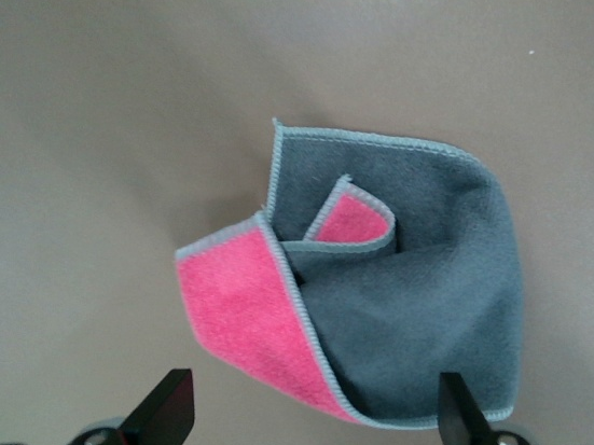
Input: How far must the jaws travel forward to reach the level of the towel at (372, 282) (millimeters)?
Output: 49 millimeters.
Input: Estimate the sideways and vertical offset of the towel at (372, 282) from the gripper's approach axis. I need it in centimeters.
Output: Right by 2.4 centimeters / up by 2.7 centimeters.
